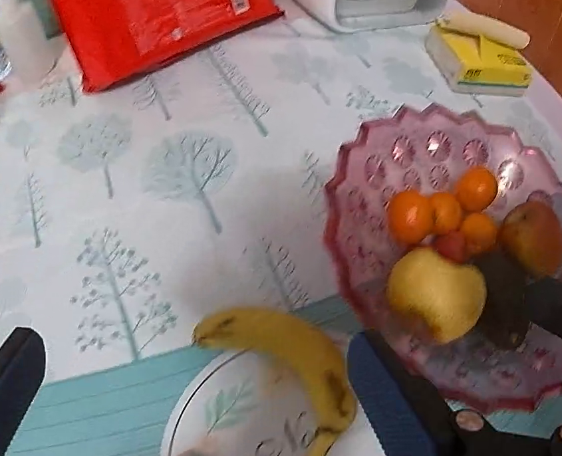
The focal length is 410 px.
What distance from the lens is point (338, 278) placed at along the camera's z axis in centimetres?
26.8

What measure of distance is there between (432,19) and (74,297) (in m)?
0.64

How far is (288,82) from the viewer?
0.47 metres

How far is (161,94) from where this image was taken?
44.5 cm

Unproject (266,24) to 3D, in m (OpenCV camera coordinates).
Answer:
(-0.010, -0.291, 0.537)

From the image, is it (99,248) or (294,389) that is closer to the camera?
(294,389)

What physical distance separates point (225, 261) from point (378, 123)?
0.589ft

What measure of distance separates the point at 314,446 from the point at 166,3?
18.31 inches

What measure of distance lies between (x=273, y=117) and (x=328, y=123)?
0.200 feet

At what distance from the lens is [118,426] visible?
0.857ft

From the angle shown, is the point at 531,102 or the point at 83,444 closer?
the point at 83,444

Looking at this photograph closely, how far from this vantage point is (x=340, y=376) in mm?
273

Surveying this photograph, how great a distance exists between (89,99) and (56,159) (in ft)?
0.32

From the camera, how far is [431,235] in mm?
350

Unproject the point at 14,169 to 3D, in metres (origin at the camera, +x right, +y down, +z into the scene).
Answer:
(-0.286, -0.065, 0.373)

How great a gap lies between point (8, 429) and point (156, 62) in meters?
0.46

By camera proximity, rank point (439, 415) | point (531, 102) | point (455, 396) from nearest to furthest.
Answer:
1. point (439, 415)
2. point (455, 396)
3. point (531, 102)

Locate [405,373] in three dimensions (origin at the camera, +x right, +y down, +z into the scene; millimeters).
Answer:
(32, 35, 94)

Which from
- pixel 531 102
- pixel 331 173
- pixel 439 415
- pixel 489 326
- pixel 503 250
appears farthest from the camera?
pixel 531 102

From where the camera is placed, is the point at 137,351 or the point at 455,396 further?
the point at 137,351

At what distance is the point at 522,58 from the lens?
47.8 cm

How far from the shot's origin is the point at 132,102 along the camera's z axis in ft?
1.43

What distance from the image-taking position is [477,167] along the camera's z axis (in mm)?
350
